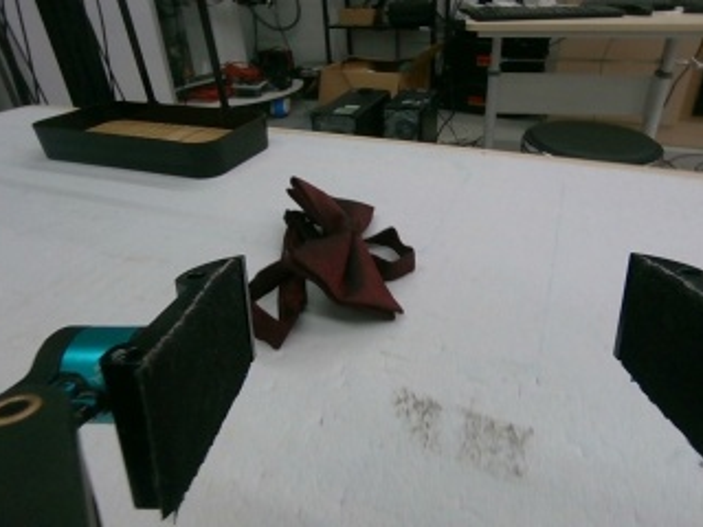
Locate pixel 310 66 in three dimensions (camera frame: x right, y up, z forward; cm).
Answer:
(-28.0, 137.7, 336.1)

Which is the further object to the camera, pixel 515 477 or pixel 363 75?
pixel 363 75

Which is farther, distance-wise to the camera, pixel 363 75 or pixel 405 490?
pixel 363 75

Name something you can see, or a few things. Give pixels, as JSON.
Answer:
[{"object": "bow tie", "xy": [332, 260]}]

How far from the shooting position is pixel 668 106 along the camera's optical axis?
2.07 metres

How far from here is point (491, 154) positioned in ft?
1.35

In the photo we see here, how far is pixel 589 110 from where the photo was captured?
1712 mm

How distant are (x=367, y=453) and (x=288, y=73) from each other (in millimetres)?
3376

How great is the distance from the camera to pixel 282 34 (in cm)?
345.9

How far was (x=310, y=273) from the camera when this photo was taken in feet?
0.71

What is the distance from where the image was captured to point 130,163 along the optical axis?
16.50 inches

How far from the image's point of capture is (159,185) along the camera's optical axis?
1.277 ft

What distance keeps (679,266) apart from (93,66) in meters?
1.62

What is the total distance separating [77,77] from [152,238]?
4.515 feet

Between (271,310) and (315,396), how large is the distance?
0.06 m

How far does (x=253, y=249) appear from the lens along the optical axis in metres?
0.29

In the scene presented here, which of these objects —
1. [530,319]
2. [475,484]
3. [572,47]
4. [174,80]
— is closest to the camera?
[475,484]

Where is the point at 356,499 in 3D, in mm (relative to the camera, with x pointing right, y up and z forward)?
(2, -76, 153)
